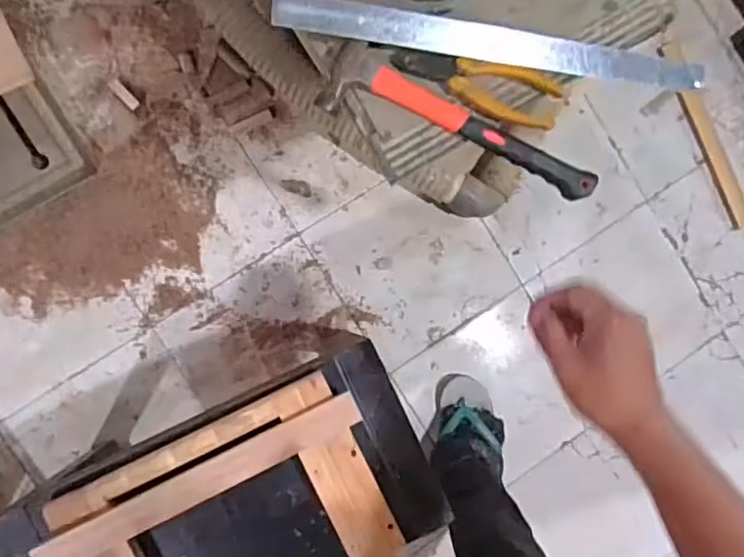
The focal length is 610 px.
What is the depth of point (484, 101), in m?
0.558
